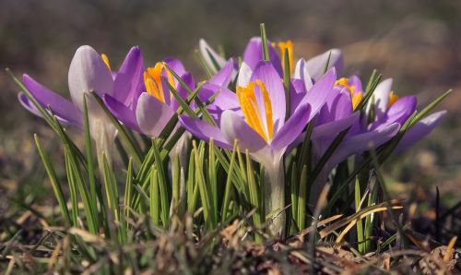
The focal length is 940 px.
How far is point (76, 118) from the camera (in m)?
0.492
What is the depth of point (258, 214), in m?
0.475
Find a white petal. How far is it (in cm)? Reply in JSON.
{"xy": [88, 77], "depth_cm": 46.8}
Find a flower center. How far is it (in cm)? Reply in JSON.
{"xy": [256, 108], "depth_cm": 45.7}
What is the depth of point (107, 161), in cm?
48.9
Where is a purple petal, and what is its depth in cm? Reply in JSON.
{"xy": [364, 142], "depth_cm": 48.1}
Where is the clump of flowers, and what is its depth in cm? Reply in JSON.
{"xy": [224, 139], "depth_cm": 45.7}
